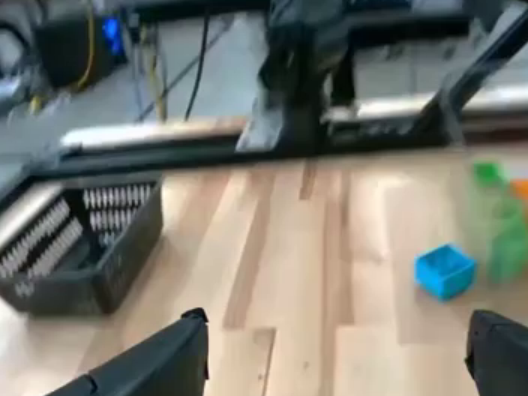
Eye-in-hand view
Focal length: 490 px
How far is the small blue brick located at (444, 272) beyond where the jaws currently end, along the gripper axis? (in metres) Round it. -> 0.23m from the fingertips.
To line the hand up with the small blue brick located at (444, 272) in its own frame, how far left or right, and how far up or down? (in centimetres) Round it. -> It's 10cm right and 8cm down.
